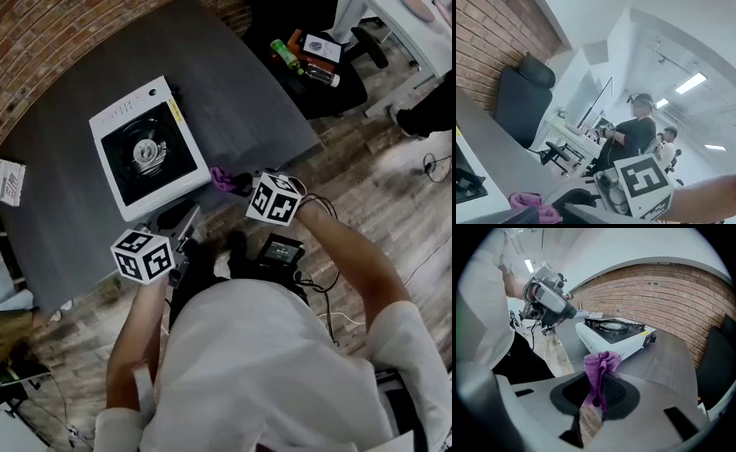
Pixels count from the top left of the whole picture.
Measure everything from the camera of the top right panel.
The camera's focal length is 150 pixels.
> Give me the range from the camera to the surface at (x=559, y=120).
approx. 141.2 cm
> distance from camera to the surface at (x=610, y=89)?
approx. 283.1 cm
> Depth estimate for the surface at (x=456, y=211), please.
approx. 8.0 cm
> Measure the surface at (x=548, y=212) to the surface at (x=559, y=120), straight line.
approx. 129.5 cm
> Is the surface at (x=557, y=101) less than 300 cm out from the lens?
yes
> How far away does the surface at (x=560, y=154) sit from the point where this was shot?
approx. 108.1 cm
